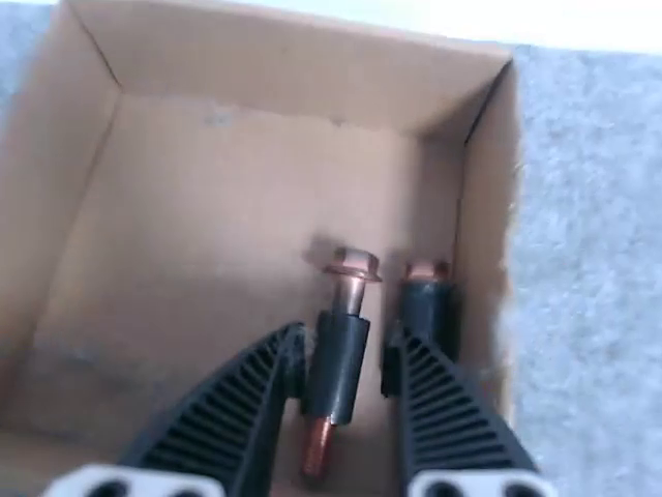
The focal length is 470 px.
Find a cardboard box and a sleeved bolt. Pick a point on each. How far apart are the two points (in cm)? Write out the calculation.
Cardboard box: at (280, 61), depth ≈ 17.2 cm
Sleeved bolt: at (335, 368), depth ≈ 15.5 cm
Offset in the image plane ≈ 11.0 cm
Depth offset = 17.2 - 15.5 = 1.7 cm
Straight-line distance = sqrt(offset in the image plane^2 + depth offset^2) = sqrt(11.0^2 + 1.7^2) = 11.1 cm
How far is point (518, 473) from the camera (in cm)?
7.4
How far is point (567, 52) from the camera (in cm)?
22.2
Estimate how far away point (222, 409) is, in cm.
9.3
